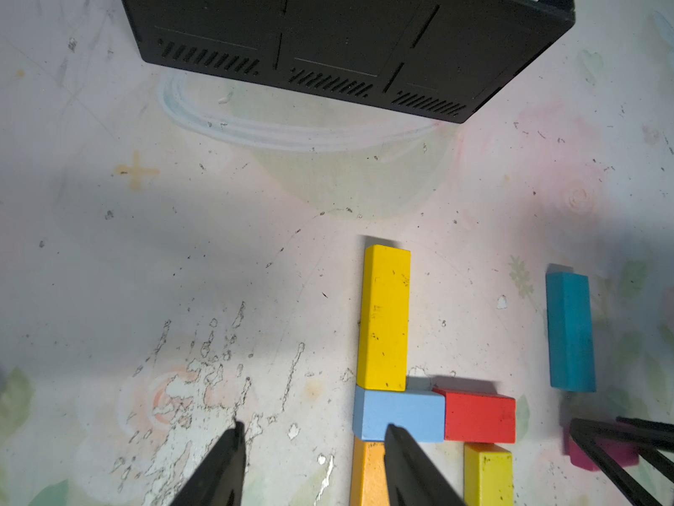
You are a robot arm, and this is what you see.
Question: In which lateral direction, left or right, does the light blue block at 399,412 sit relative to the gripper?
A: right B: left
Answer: A

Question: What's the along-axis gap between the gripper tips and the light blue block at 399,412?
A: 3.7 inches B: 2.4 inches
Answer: B

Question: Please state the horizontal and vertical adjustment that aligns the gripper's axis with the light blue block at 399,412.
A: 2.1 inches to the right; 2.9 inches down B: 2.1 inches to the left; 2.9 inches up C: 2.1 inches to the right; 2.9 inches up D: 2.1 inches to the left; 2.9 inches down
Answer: A

